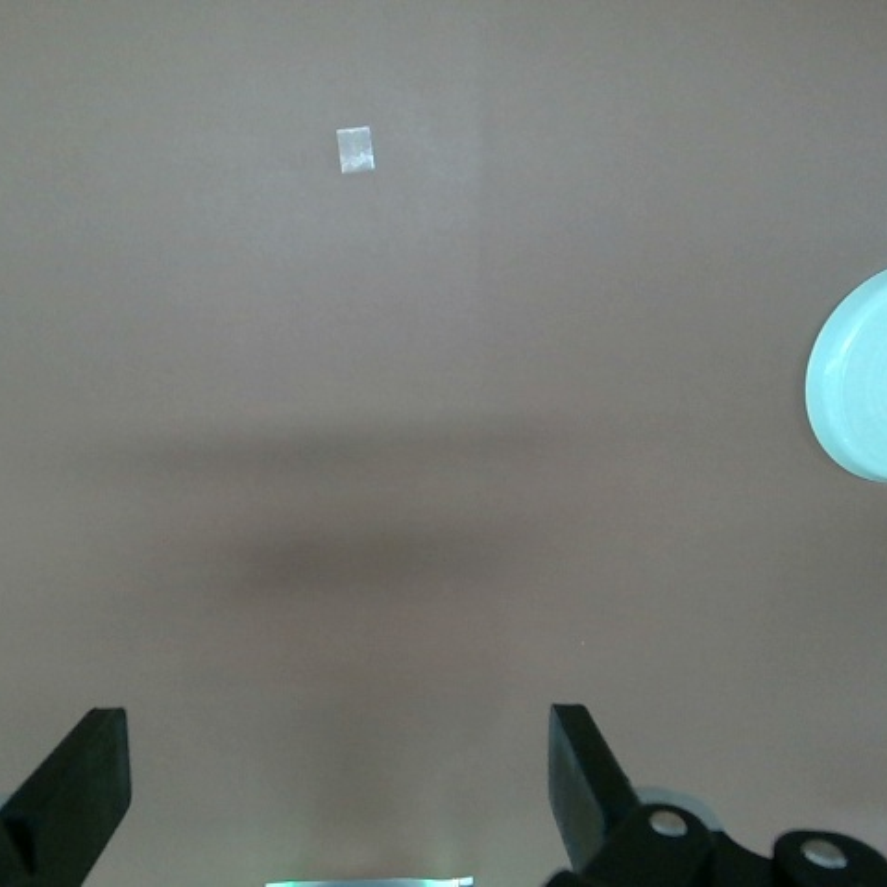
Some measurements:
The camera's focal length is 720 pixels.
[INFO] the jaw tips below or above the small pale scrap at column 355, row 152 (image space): below
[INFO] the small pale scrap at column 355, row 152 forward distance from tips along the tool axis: 14.7 inches
